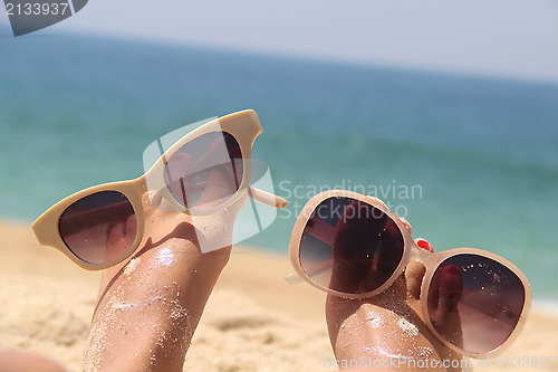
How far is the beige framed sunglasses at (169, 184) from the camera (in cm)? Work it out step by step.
Edges: (35, 235), (251, 160)
Physical span ~ 13.5 cm
Span in the image = sqrt((251 - 35)**2 + (235 - 160)**2) = 229 px
Focal length ~ 1970 px
Depth = focal length * physical span / span in the image = 1970 * 13.5 / 229 = 116.1 cm
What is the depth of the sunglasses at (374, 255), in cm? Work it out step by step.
Edges: (294, 221), (524, 322)
Physical span ~ 14.7 cm
Span in the image = sqrt((524 - 294)**2 + (322 - 221)**2) = 251 px
Depth = focal length * physical span / span in the image = 1970 * 14.7 / 251 = 115.4 cm
